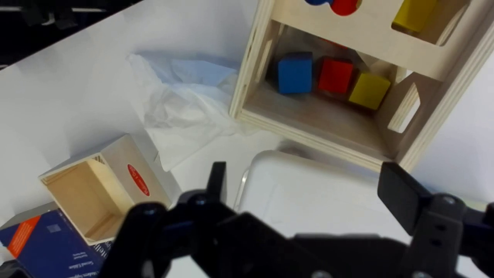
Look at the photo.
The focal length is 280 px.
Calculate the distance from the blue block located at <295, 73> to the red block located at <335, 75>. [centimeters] It comes to 4.9 cm.
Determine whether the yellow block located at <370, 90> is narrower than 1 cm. no
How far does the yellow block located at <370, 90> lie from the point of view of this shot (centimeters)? I'd say 28.5 cm.
